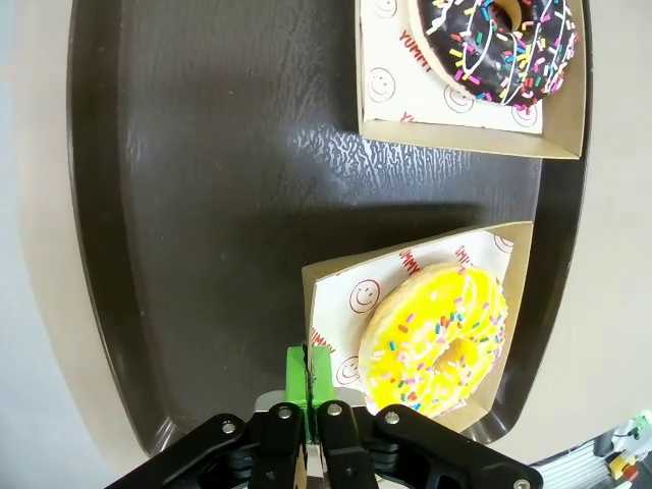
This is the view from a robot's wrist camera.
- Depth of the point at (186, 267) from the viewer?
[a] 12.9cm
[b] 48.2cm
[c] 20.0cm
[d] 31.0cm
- c
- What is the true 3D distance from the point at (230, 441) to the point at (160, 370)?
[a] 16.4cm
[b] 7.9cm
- a
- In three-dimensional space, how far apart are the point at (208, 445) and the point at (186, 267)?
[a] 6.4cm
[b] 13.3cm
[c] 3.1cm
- b
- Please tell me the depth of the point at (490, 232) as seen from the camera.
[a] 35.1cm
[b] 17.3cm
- b
